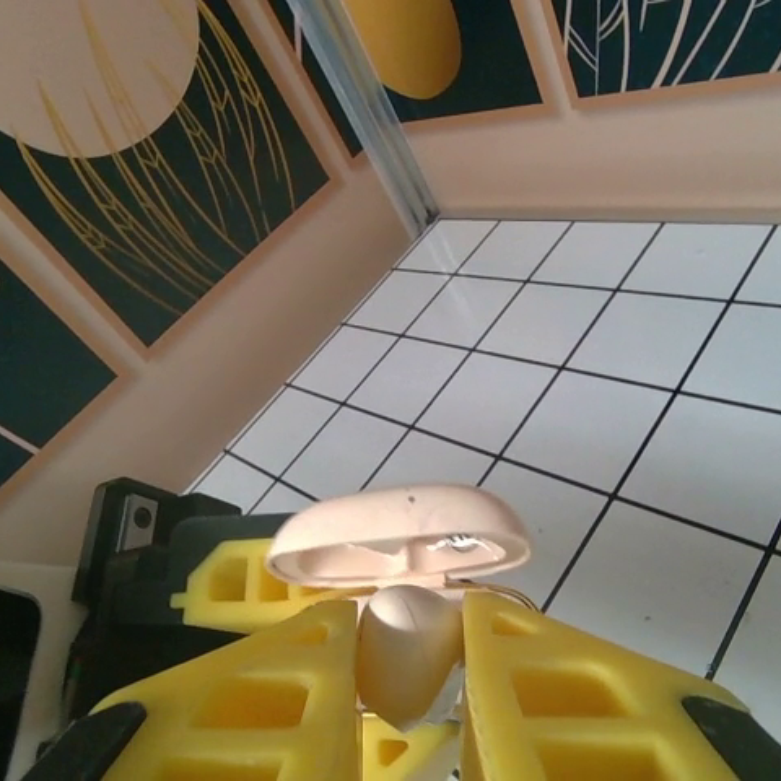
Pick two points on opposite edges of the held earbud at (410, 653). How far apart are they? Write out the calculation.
True size ≈ 1.8 cm
Edges: (410, 586), (410, 728)
Size in pixels = 728 - 586 = 142 px
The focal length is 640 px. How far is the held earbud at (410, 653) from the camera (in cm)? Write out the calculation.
Depth = focal length * true size / size in pixels = 640 * 1.8 / 142 = 8.1 cm
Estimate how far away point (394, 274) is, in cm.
78.8
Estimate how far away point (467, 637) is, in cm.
7.7
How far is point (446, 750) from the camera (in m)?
0.13
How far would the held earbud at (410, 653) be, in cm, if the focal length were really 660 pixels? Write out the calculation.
Depth = focal length * true size / size in pixels = 660 * 1.8 / 142 = 8.4 cm
